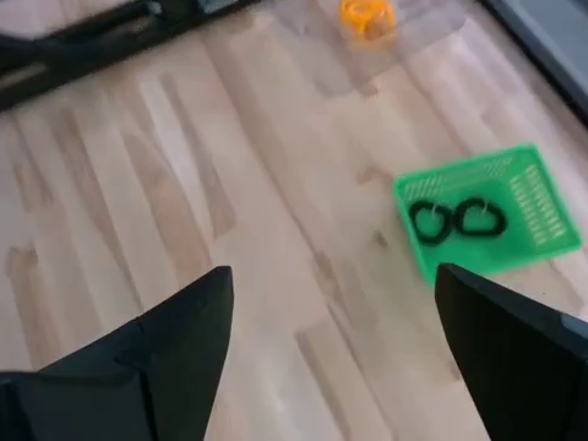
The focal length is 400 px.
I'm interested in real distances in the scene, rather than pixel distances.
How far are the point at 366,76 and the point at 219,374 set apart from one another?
469 millimetres

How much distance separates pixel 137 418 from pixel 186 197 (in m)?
0.421

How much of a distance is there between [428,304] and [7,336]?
0.442 m

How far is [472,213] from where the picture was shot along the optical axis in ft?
1.405

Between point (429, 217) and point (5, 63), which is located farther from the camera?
point (5, 63)

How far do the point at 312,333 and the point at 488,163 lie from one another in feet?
0.821

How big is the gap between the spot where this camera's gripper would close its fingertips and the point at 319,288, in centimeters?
31.5

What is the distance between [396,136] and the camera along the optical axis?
0.468 metres

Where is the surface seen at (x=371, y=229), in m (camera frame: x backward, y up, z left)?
(-0.434, -0.010, -0.085)

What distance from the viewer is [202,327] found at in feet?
0.267

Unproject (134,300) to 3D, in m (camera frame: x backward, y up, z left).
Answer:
(-0.429, -0.085, 0.170)

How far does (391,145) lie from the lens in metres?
0.465

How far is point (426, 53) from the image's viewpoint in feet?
1.645

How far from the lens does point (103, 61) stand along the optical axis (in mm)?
522

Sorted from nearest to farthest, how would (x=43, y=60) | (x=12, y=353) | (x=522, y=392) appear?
(x=522, y=392) → (x=12, y=353) → (x=43, y=60)

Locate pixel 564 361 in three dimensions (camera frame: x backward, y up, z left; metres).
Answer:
(-0.061, -0.022, -0.042)

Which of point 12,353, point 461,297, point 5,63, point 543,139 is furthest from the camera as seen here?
point 5,63

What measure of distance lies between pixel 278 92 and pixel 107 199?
0.241 metres

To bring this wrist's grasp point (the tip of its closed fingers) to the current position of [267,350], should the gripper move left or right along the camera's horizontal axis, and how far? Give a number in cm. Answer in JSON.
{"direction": "left", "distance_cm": 4.0}

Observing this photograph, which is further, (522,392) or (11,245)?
(11,245)

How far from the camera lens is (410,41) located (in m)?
0.508

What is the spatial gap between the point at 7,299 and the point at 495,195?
1.789ft

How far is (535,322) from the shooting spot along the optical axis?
0.070m

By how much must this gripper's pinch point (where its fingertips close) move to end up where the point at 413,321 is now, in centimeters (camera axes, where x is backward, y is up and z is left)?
(-29.3, -8.4, -10.8)

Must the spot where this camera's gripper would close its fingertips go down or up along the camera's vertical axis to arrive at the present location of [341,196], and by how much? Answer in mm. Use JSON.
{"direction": "up", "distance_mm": 45}

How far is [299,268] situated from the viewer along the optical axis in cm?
42.7

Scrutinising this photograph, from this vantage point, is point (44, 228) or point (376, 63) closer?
point (44, 228)
